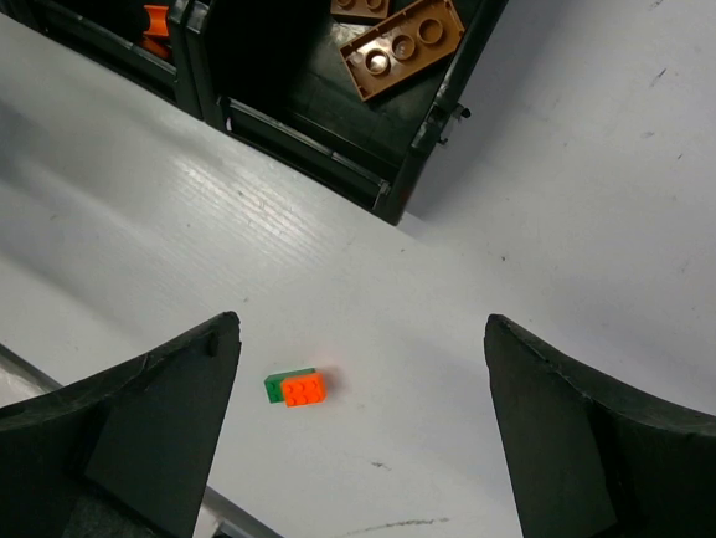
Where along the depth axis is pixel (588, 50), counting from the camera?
0.248 meters
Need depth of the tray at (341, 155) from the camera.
0.245 meters
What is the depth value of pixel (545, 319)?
0.279 meters
